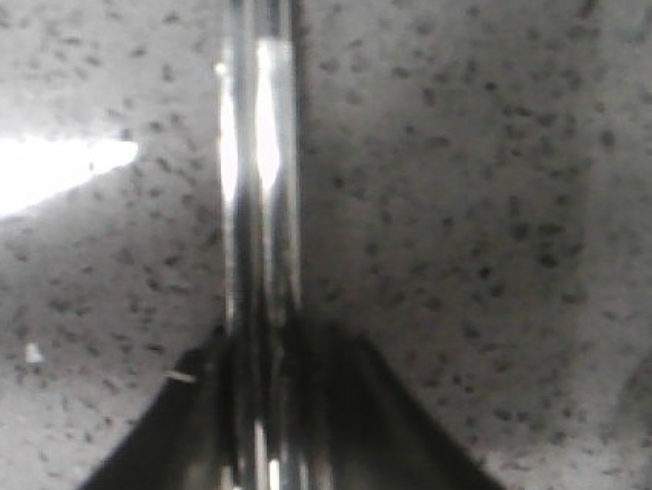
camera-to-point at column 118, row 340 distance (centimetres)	12.0
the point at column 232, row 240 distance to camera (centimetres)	11.6
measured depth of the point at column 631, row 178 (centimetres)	12.2
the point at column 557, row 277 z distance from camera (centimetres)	12.6
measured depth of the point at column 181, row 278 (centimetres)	11.7
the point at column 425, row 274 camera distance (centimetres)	12.3
